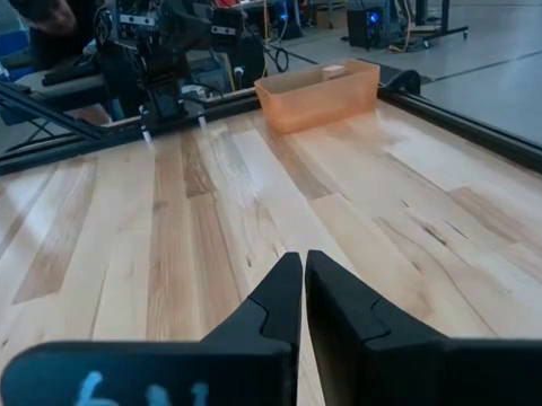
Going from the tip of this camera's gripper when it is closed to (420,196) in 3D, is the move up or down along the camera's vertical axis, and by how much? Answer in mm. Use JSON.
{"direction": "up", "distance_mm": 26}

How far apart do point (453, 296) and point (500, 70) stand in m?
4.126

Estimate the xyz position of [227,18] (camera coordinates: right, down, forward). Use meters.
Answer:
(-0.064, -0.271, 0.535)

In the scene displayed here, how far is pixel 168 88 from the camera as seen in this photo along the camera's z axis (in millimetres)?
664

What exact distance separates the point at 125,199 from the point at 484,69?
4163mm

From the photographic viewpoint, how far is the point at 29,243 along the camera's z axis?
43.6 cm

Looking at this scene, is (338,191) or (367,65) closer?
(338,191)

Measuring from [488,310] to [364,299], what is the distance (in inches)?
8.79

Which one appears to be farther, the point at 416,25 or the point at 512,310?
the point at 416,25

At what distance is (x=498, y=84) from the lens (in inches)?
127.79

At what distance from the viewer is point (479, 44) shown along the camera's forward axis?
14.665 ft

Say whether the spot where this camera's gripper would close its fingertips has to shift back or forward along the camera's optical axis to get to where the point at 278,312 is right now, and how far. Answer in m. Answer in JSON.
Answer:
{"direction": "back", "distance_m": 0.042}

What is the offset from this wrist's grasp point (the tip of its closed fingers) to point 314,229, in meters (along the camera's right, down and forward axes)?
(0.033, 0.007, 0.250)

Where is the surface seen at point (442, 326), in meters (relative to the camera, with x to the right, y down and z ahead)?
(0.114, 0.083, 0.243)

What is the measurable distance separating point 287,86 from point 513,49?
4577 mm

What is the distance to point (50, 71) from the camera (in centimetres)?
108.2

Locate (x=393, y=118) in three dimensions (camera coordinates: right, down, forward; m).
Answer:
(0.188, -0.129, 0.564)

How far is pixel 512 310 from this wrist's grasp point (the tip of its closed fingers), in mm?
210

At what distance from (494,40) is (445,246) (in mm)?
5382

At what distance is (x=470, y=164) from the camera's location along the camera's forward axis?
41.1 centimetres

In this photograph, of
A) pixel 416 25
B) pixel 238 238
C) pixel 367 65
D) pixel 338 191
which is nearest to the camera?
pixel 238 238

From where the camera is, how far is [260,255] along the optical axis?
1.119ft

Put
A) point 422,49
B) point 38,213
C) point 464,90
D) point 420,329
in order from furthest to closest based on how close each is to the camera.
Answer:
1. point 422,49
2. point 464,90
3. point 38,213
4. point 420,329

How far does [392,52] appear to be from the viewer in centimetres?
491.4

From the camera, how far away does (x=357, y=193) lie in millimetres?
401

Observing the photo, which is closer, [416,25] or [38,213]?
[38,213]

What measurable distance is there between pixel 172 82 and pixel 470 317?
1.964ft
